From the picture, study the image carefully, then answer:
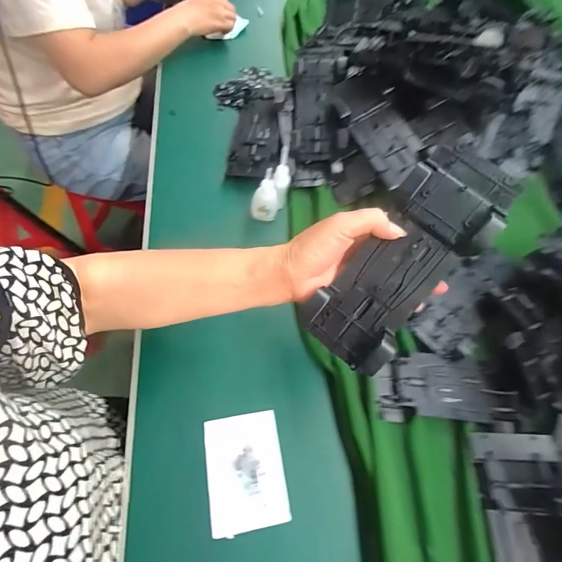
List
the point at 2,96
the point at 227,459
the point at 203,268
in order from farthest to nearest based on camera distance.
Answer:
the point at 2,96 > the point at 227,459 > the point at 203,268

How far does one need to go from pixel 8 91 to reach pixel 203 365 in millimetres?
647

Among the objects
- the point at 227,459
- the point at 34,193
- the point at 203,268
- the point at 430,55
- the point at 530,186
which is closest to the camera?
the point at 203,268

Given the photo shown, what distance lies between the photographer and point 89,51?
53.0 centimetres

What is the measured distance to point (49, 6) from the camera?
482mm

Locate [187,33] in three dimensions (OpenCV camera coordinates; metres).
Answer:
(-0.164, -0.432, 0.597)

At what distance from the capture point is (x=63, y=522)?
0.719 feet

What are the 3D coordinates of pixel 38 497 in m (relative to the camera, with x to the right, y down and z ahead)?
(-0.149, 0.134, 0.211)

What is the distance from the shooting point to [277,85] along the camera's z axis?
0.537 m

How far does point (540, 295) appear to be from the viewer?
1.307 feet

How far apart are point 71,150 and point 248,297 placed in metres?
0.651

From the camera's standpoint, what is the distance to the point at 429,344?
398 mm

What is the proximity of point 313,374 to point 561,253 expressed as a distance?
1.114 ft

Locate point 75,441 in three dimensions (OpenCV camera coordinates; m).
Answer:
(-0.149, 0.117, 0.249)

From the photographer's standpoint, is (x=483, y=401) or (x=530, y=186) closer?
(x=483, y=401)

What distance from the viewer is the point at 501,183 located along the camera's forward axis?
0.260 meters

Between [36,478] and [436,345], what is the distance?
1.260 feet

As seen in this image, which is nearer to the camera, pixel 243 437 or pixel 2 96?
pixel 243 437

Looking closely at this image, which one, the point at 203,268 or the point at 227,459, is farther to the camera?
the point at 227,459

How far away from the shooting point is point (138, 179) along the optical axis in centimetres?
74.0

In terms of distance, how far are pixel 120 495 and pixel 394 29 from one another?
62.1 centimetres

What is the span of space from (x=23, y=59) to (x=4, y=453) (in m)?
0.709

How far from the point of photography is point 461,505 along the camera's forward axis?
336 mm
